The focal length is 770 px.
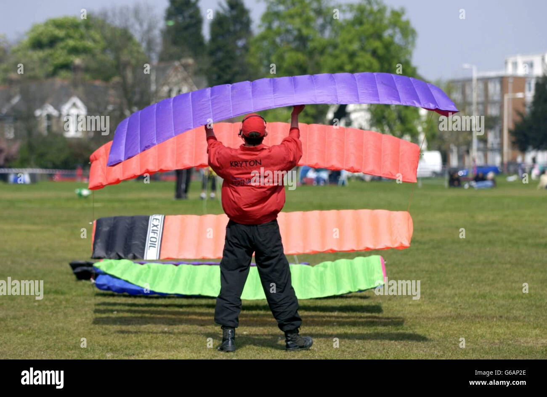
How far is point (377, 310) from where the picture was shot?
1028 centimetres

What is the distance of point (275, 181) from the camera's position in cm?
761

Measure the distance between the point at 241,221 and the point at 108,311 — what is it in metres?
3.55

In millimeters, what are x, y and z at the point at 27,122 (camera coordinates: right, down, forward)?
(-23731, -7356, 74250)

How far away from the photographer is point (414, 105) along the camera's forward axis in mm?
7875

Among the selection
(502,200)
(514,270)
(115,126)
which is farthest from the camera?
(115,126)

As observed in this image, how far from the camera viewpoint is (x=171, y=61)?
7000cm

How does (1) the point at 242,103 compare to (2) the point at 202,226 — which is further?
(2) the point at 202,226

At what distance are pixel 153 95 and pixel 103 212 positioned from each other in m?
41.0

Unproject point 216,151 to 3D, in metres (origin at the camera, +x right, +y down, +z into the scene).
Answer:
(-0.57, -0.46, 7.67)

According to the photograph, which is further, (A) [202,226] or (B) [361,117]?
(B) [361,117]

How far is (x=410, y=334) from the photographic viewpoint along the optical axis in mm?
8641

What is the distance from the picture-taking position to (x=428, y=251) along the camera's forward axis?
54.7 feet

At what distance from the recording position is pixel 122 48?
6438 cm

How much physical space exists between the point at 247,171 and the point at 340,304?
394cm

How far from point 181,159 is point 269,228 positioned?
8.77ft

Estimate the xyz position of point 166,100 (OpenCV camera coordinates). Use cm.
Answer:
(-114, -105, 823)

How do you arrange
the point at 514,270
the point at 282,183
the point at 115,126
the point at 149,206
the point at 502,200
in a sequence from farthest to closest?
the point at 115,126, the point at 502,200, the point at 149,206, the point at 514,270, the point at 282,183

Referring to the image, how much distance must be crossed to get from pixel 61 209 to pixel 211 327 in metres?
22.0

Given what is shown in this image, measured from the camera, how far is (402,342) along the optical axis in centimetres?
822

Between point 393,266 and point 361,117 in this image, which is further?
point 361,117

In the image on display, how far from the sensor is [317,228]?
10719 millimetres

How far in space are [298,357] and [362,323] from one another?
7.00ft
